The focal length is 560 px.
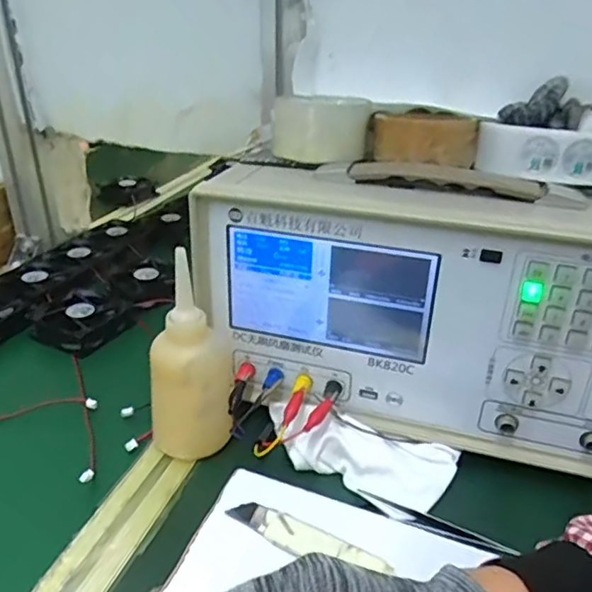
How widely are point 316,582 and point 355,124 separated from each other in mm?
341

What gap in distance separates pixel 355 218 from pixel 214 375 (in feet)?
0.517

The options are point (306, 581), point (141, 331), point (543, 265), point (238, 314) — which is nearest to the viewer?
point (306, 581)

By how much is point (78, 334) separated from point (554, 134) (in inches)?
17.92

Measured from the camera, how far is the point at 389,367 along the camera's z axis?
0.435 metres

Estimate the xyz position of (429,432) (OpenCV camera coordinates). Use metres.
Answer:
(0.105, 0.107, 0.442)

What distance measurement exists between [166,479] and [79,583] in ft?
0.304

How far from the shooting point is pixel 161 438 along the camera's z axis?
1.447 feet

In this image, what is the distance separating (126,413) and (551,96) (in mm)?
437

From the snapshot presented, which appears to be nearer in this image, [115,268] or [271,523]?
[271,523]

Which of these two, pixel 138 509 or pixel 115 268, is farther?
pixel 115 268

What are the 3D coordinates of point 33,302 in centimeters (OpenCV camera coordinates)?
(-29.2, 0.7, 62.7)

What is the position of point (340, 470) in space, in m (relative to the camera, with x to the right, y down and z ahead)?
(0.034, 0.133, 0.428)

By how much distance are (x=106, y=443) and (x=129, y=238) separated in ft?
1.277

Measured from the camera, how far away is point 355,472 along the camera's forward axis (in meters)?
0.423

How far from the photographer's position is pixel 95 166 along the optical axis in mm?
1077

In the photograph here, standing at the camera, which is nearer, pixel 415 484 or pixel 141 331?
pixel 415 484

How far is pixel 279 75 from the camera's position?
531 millimetres

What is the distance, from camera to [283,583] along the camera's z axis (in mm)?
266

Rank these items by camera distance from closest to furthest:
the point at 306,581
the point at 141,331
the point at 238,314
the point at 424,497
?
1. the point at 306,581
2. the point at 424,497
3. the point at 238,314
4. the point at 141,331

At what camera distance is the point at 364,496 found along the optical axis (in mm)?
406

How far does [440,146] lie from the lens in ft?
1.420

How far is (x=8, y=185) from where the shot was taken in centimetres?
69.6
